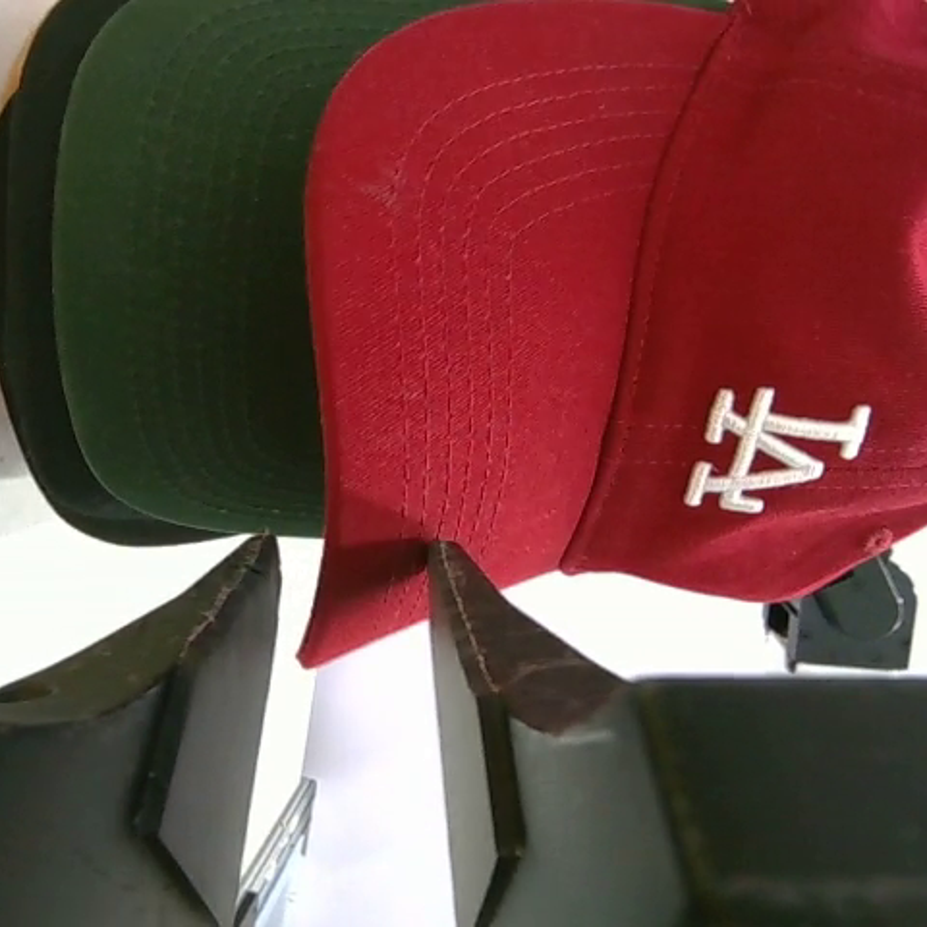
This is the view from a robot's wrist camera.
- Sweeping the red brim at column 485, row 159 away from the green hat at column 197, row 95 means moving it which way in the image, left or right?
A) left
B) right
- B
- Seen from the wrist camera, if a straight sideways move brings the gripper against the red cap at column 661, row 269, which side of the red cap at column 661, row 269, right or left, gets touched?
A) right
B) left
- B
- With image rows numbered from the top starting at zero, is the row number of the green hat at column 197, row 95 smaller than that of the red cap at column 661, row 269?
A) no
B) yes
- B
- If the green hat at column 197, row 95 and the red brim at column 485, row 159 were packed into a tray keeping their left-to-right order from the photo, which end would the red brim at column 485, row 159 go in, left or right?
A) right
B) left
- A
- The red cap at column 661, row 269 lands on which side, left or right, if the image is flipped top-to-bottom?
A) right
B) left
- A
